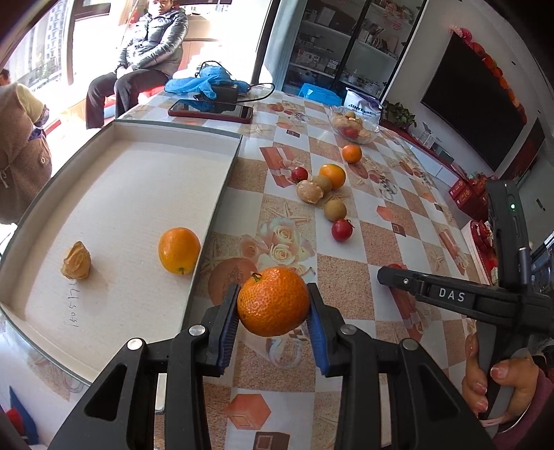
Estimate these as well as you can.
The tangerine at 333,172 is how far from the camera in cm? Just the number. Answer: 25.9
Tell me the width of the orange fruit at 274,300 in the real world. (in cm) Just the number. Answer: 3.4
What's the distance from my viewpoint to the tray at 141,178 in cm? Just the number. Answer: 20.7
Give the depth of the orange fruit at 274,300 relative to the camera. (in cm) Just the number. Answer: 9.2
